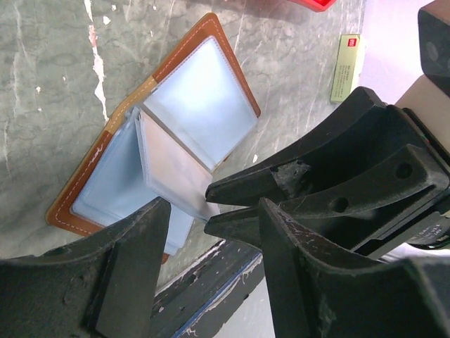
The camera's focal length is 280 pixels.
What's the spacing between the jaw tips and the brown card holder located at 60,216? Reply in plain English. -> The gap is 9.0 cm.
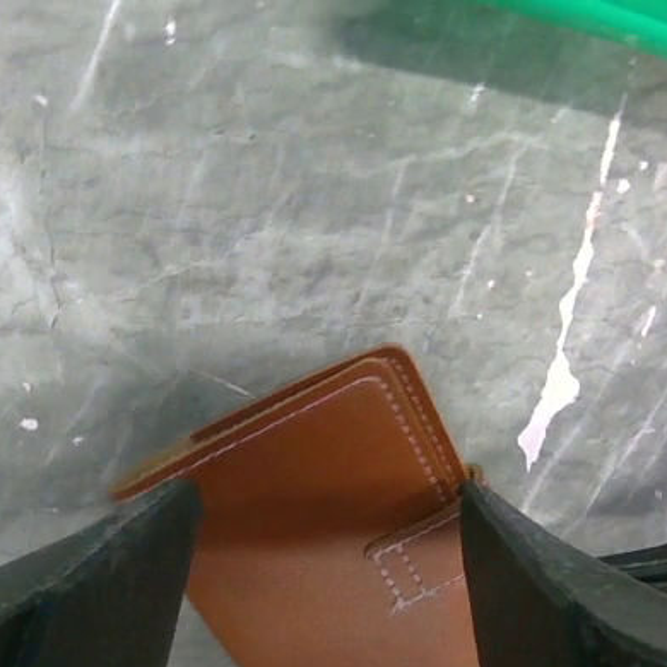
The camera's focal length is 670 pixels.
What's the spacing between the jaw tips and the brown card holder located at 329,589? Reply in plain English. -> The gap is 2.8 cm.
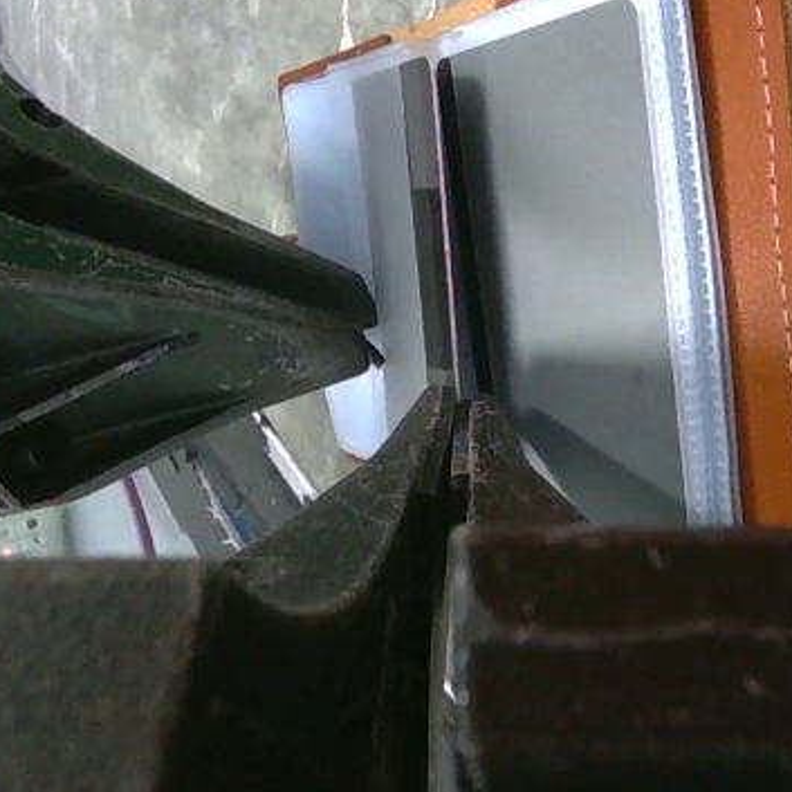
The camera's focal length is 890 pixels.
What's the spacing between the jaw tips and the grey card located at 550,99? Reply in plain English. -> The gap is 5.2 cm.
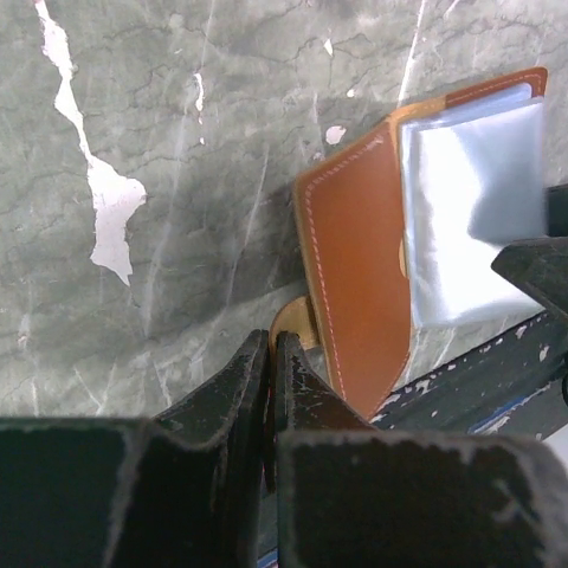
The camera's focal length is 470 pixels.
What's the spacing between the jaw tips and the card holder located at 347,198? Reply in plain English. -> The gap is 4.9 cm.
